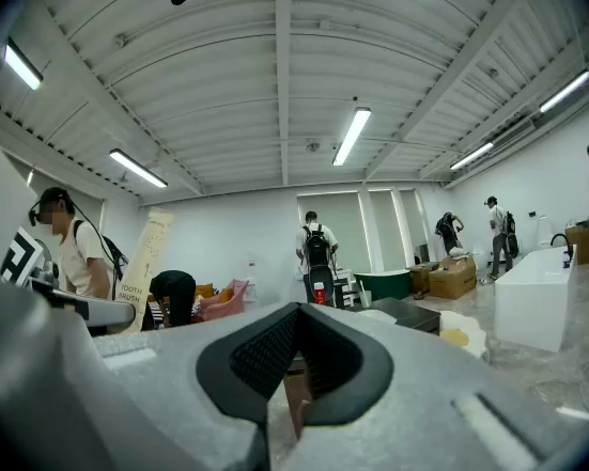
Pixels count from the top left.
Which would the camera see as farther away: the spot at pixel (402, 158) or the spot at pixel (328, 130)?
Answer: the spot at pixel (402, 158)
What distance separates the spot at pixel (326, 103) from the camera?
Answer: ~1.59 m
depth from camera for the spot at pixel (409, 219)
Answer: ~3.73 m
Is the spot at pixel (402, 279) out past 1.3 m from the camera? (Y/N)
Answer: Y
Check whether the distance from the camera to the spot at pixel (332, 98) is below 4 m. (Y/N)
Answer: Y
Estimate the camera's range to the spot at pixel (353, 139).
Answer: ~1.86 m
